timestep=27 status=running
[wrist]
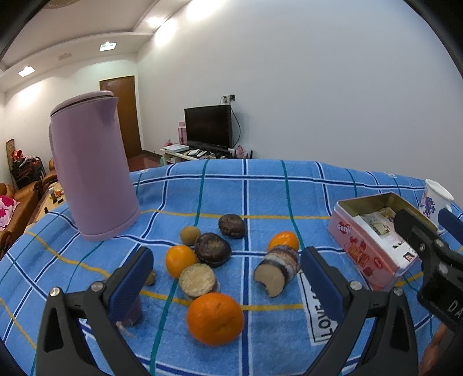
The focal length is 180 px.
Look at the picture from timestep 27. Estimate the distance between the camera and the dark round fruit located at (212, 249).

197 mm

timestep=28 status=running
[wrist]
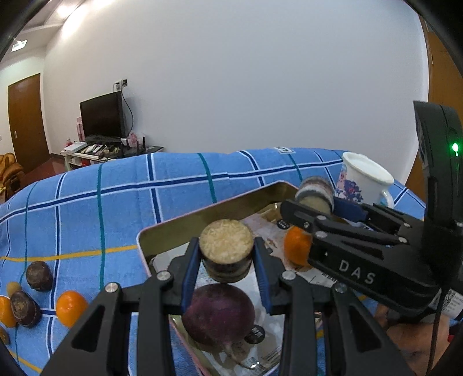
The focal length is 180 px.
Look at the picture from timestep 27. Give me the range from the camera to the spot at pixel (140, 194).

352 mm

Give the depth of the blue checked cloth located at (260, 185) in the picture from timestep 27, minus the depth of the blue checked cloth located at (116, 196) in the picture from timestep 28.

120 mm

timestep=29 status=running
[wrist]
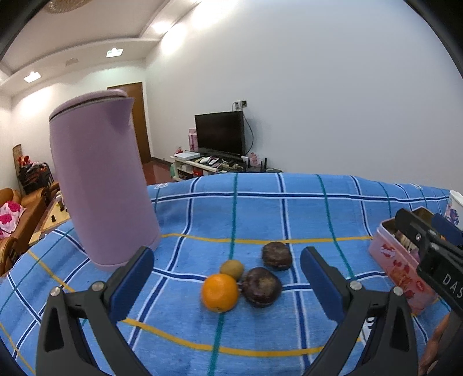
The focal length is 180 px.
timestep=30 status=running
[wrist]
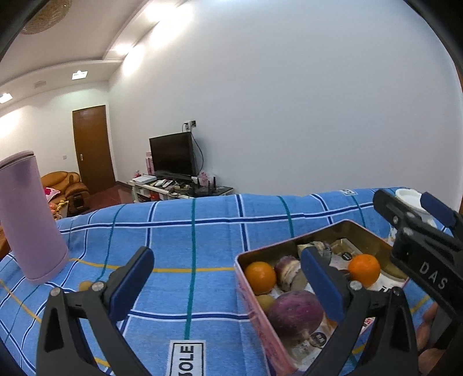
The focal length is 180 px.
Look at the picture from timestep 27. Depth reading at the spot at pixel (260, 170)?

335 mm

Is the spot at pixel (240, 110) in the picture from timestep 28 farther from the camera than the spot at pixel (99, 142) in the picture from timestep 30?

Nope

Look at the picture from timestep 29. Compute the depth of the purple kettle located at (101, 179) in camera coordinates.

164 mm

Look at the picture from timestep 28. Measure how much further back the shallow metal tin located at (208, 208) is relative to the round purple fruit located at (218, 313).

89 mm

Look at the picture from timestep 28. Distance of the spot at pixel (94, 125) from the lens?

1367 mm

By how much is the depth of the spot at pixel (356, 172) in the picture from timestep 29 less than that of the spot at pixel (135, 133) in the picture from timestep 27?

2704 mm

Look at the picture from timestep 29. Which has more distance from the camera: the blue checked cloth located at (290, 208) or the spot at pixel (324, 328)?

The blue checked cloth located at (290, 208)

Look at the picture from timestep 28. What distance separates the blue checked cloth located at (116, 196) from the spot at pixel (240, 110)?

1092 mm

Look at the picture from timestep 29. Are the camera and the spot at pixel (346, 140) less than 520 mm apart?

Nope

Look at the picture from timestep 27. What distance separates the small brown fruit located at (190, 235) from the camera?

225 mm

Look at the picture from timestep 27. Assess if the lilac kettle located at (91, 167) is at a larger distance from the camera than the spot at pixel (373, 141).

Nope

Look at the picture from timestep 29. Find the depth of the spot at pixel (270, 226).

262 mm

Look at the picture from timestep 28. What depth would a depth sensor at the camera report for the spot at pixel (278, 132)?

1084 mm

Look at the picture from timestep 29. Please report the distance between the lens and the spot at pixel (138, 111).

3524 mm

